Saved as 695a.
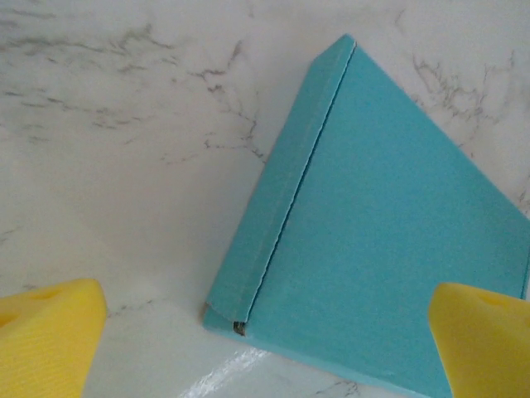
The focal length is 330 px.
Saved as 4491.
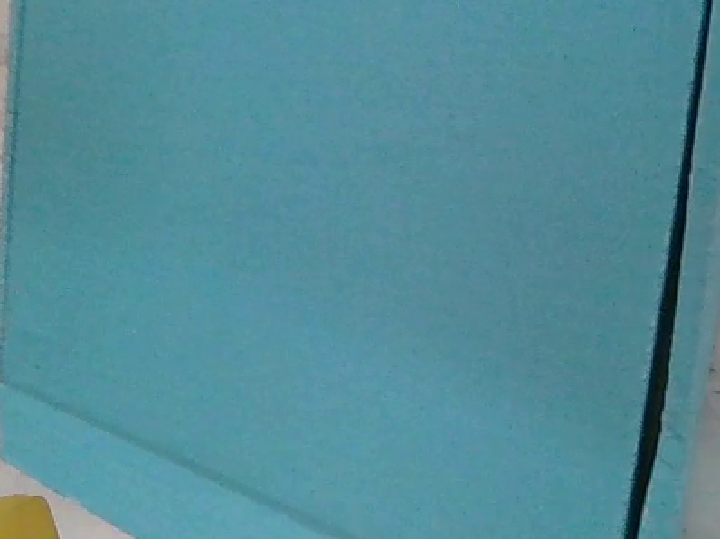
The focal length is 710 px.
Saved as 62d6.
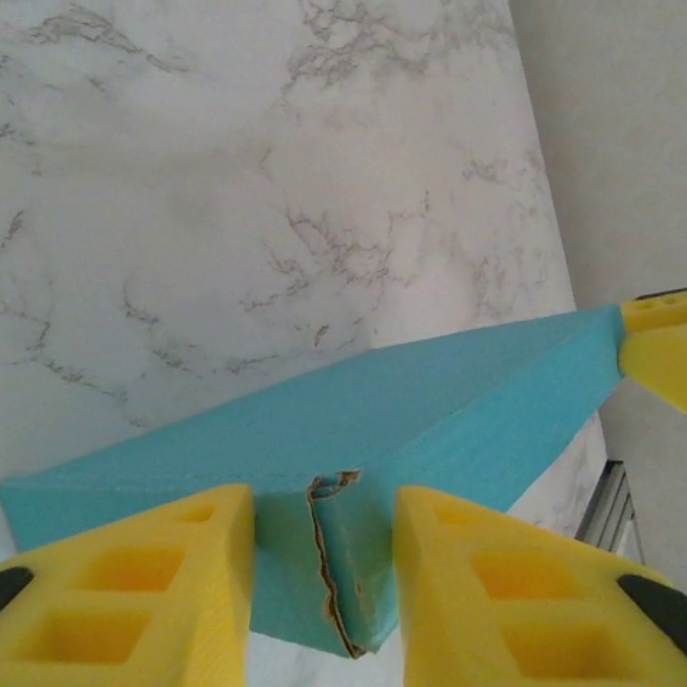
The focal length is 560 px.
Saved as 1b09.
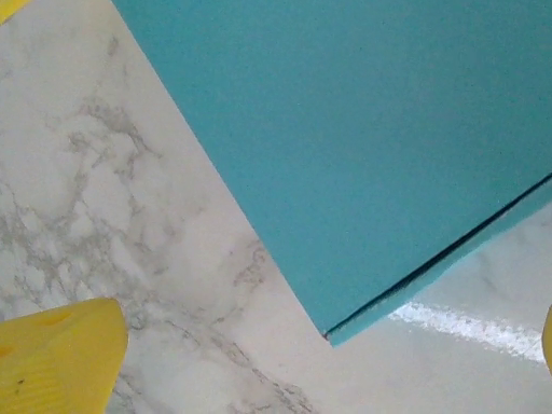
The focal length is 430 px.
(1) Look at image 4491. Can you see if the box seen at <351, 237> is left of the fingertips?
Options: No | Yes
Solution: Yes
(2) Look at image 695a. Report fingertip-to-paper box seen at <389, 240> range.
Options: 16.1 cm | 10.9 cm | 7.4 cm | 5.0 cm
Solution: 7.4 cm
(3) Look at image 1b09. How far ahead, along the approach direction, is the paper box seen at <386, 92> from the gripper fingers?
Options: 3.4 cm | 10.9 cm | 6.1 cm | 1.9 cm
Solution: 6.1 cm
